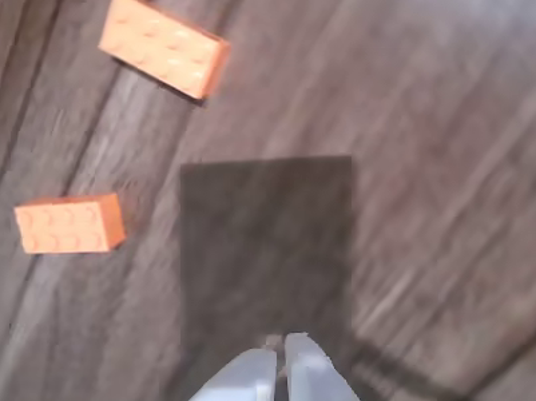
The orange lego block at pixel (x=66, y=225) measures 0.7 inches across.
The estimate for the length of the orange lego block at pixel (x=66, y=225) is 1.5 inches.
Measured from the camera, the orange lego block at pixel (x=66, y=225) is 6.2 inches away.
